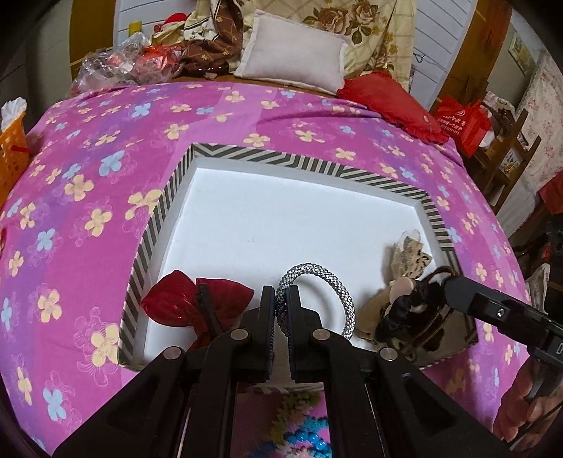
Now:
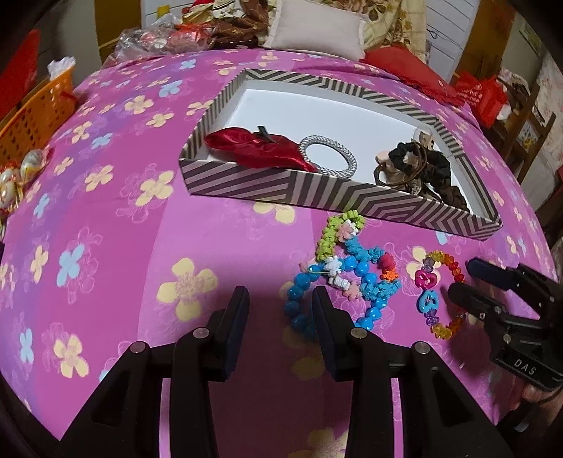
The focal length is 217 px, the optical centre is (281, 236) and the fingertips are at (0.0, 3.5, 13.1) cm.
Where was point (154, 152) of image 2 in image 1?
[96, 284]
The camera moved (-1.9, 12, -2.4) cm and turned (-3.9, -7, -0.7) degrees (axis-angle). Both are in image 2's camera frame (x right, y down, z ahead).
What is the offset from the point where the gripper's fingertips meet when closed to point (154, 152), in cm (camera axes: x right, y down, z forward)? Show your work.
Match in image 1: (96, 284)
Lens distortion: too large to triangulate
Estimated depth ≈ 18.4 cm
Right of the camera ≈ -13.2 cm
Down from the camera ≈ -8.8 cm
From the fingertips = (right, down, depth) - fingertips = (-13.2, -8.8, 18.4) - (0.0, 3.5, 13.1) = (-13.2, -12.3, 5.3) cm
Would closing now pinch that exact spot? no
